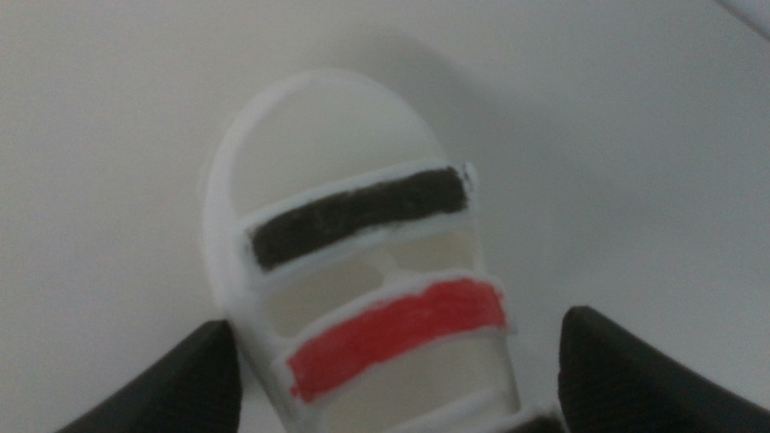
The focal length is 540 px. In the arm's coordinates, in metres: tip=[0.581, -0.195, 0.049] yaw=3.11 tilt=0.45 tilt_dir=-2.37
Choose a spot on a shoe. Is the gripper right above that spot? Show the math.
Shoe: at (361, 277)
Spot straight below the gripper: (408, 350)
Gap right in the picture: about -0.014 m
Gap up in the picture: about 0.020 m
Picture right, in the arm's axes = (cos(yaw), sin(yaw)) = (cos(3.11), sin(3.11)) = (-1.000, 0.032)
Picture up, in the arm's axes = (-sin(yaw), cos(yaw)) = (-0.032, -1.000)
Move = gap right * picture right + gap up * picture up = -0.014 * (-1.000, 0.032) + 0.020 * (-0.032, -1.000) = (0.013, -0.020) m
Goal = tip + move = (0.581, -0.195) + (0.013, -0.020) = (0.594, -0.215) m
Distance to move = sqrt(0.013^2 + (-0.020)^2) = 0.024 m
Lined up (within 0.02 m)? 0.024 >= 0.02, so no
